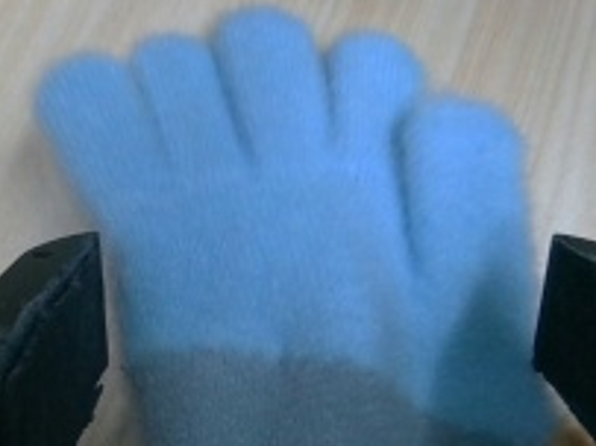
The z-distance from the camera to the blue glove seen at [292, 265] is 4 in.
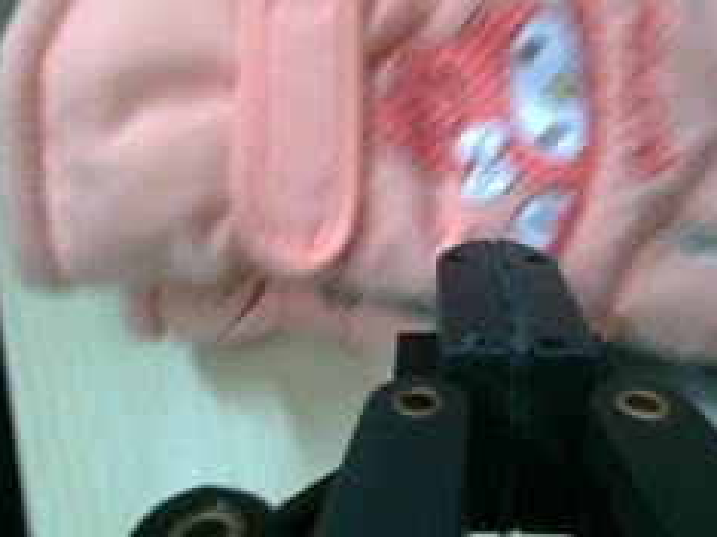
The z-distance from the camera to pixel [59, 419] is 8 in.
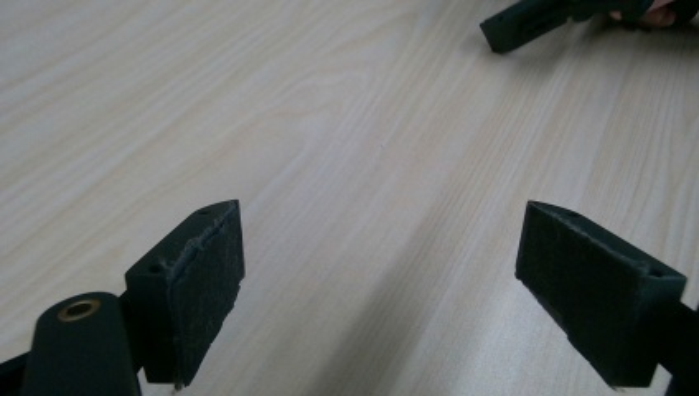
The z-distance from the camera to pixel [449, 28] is 9 in.
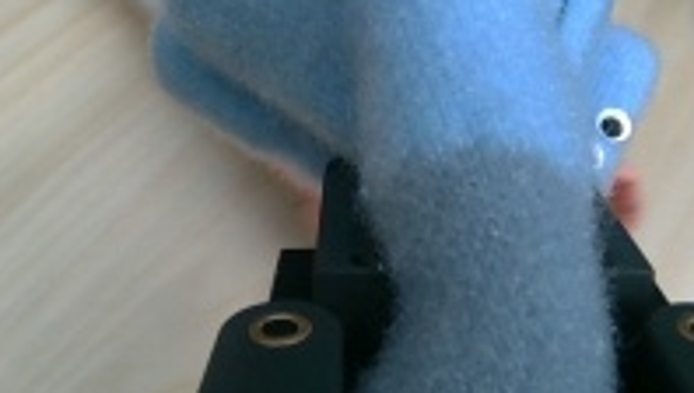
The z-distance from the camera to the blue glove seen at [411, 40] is 3 in.
